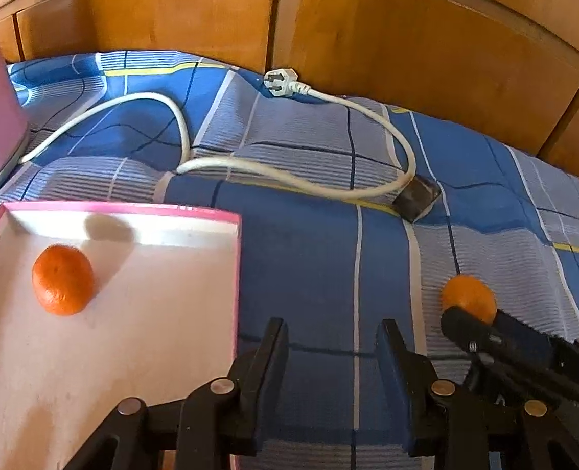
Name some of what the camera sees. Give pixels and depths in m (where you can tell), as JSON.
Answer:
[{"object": "plug", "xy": [282, 85], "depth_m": 0.303}, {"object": "pink-rimmed box", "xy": [232, 277]}]

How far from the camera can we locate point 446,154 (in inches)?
10.69

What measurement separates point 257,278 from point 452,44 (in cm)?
30.5

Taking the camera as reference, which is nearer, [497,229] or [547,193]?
[497,229]

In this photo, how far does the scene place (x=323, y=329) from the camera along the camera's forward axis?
6.52 inches

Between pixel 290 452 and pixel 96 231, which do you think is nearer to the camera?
pixel 290 452

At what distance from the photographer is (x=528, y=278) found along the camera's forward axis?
19.1cm

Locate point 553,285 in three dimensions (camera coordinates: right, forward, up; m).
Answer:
(0.215, 0.189, -0.041)

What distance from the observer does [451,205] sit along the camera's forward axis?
0.23m

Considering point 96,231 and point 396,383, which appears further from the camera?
point 96,231

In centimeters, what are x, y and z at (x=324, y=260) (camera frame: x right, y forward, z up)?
(2.1, 19.0, -1.6)

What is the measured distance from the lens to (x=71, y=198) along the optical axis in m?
0.18

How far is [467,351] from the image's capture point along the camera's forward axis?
13.2 cm

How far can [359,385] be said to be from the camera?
0.15m

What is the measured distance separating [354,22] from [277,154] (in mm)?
172

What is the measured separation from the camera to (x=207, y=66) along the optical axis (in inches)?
11.20

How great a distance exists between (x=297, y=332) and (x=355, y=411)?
53 millimetres

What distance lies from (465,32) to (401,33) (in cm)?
7.1
